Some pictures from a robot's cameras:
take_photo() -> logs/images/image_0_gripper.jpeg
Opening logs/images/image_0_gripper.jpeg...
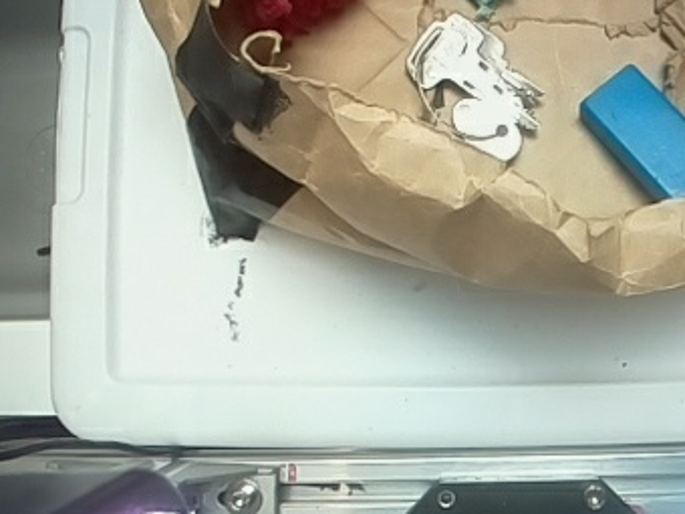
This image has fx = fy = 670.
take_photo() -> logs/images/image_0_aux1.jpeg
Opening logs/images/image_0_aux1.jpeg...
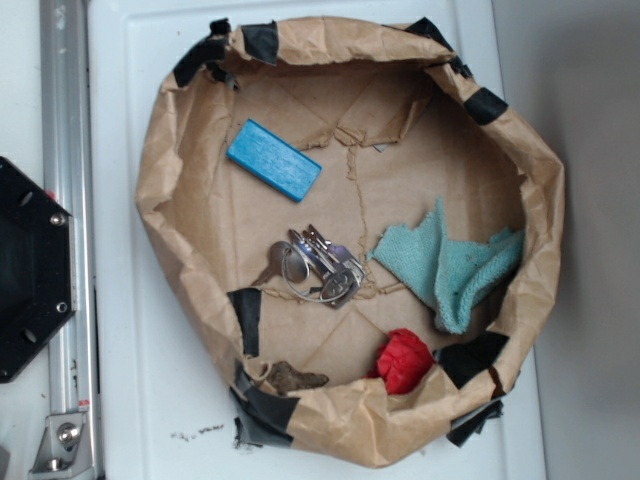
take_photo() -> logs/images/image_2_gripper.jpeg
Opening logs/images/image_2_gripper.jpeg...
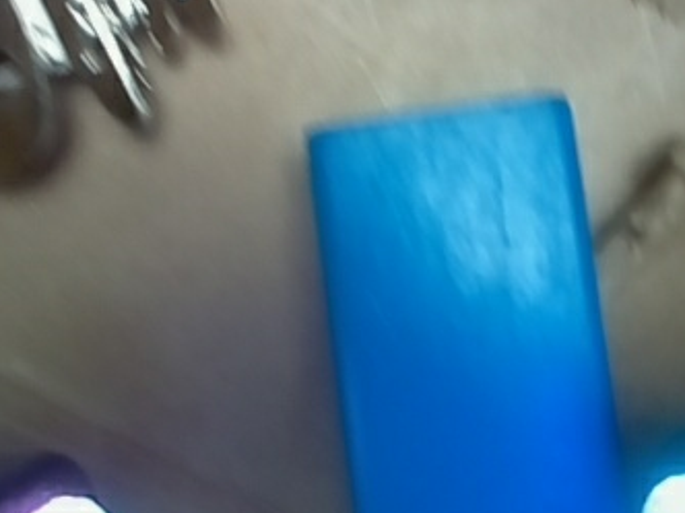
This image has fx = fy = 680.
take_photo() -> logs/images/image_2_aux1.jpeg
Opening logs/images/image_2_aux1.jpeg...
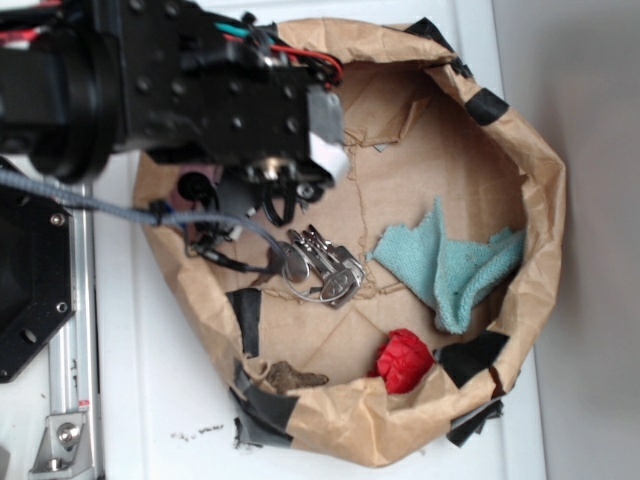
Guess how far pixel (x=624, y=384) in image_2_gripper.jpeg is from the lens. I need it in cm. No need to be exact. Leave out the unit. 9
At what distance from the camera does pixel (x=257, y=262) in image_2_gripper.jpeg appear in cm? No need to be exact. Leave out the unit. 9
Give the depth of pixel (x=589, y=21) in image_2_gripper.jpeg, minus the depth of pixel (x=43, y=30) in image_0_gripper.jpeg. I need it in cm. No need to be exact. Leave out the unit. -25
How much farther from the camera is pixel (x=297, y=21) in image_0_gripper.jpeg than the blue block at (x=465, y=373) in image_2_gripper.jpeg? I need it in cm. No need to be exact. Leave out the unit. 23
